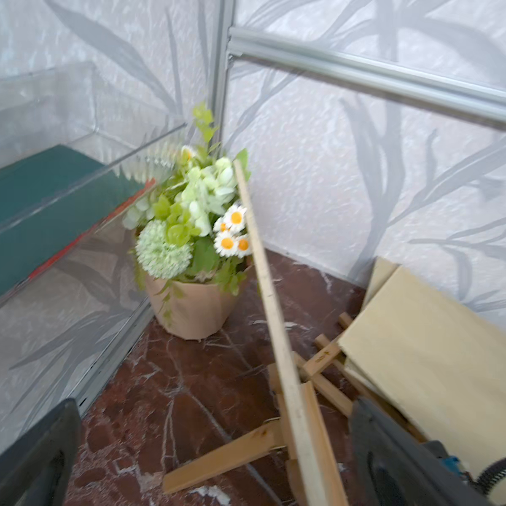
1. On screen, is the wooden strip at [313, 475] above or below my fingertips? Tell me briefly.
The wooden strip at [313, 475] appears below the fingertips in the image.
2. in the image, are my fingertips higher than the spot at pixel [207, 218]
No.
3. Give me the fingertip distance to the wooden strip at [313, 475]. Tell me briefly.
About 0.081 meters straight-line.
